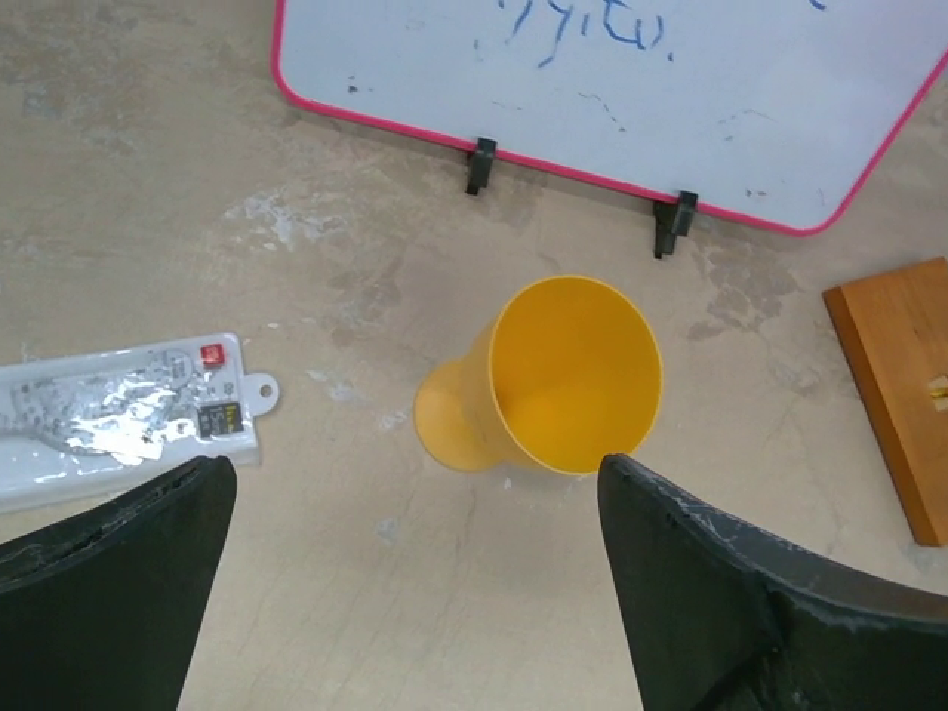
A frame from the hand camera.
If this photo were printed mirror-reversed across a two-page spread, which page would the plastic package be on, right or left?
right

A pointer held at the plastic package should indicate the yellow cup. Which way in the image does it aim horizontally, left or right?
right

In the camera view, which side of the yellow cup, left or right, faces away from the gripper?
right

